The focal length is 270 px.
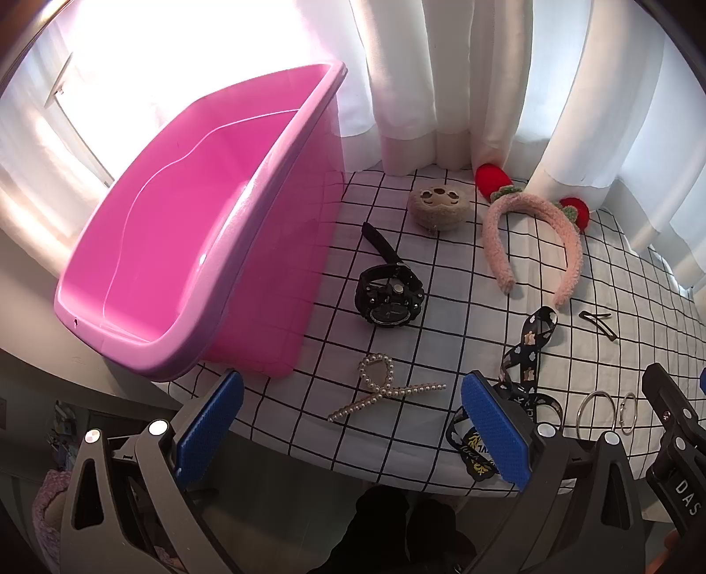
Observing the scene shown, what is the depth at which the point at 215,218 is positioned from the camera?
383mm

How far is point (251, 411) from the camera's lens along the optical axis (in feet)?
0.865

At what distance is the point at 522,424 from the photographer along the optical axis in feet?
0.226

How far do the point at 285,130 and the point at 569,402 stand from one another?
0.371 meters

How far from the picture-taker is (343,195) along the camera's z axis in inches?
14.79

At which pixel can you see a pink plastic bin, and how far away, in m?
[185,247], 0.333 m

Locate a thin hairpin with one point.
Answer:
(598,322)

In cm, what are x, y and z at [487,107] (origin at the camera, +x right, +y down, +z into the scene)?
(16.8, -23.5, 24.7)

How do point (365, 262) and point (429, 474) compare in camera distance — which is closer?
point (429, 474)

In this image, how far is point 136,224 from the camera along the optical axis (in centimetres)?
24.5

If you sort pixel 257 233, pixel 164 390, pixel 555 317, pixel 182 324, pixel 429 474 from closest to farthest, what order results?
1. pixel 182 324
2. pixel 257 233
3. pixel 429 474
4. pixel 555 317
5. pixel 164 390

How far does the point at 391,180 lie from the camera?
0.381 m

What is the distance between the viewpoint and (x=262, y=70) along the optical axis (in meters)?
0.275

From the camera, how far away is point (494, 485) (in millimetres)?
195

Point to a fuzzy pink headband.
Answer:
(530,239)

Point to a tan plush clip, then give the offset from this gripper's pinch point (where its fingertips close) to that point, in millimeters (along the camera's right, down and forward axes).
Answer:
[437, 209], offset (99, -135, 164)

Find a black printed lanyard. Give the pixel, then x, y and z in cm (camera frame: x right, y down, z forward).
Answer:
[527, 353], at (18.2, 6.1, 23.5)

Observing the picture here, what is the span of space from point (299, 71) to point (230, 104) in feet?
0.397

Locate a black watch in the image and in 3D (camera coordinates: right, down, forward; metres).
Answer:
(389, 297), at (0.033, 0.002, 0.242)

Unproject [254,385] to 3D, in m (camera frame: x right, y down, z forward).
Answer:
(-0.109, 0.100, 0.277)

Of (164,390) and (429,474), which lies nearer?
(429,474)

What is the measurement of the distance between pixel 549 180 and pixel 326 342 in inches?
13.95

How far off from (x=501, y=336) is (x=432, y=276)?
105 mm
